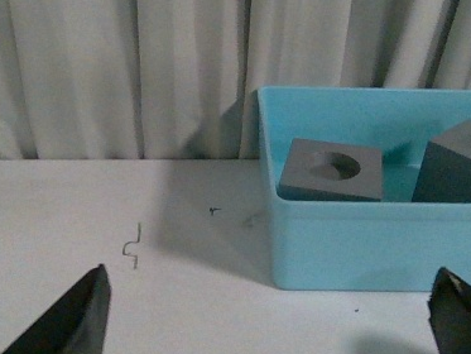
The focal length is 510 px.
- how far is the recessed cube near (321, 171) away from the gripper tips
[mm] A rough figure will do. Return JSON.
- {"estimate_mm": 398}
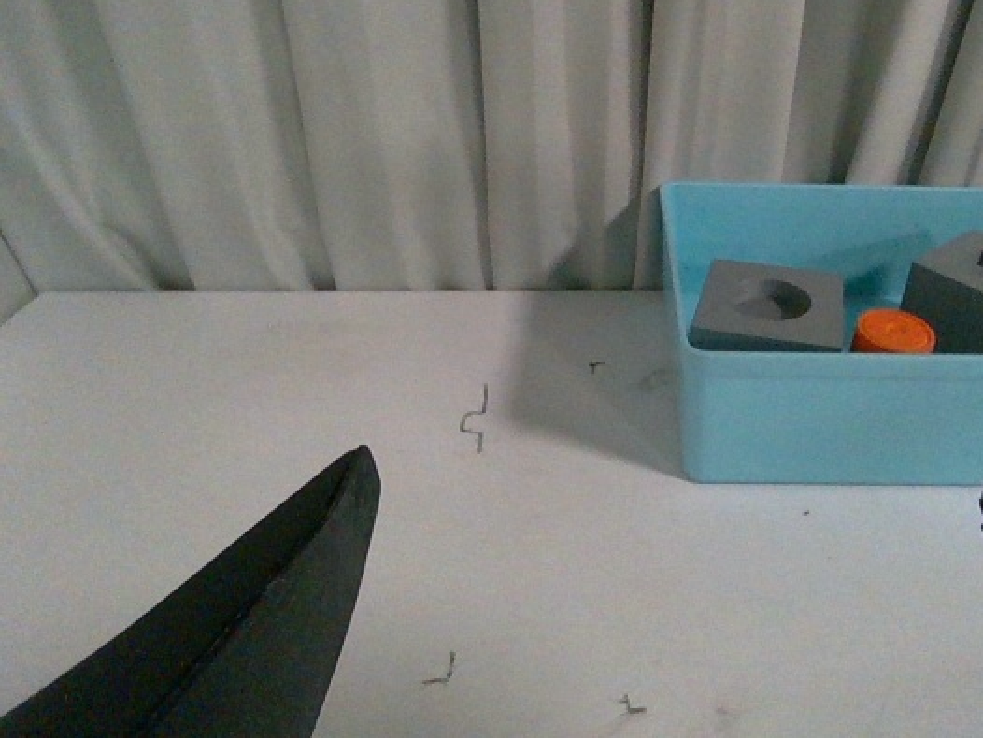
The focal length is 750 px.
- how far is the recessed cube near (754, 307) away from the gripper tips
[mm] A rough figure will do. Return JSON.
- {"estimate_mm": 395}
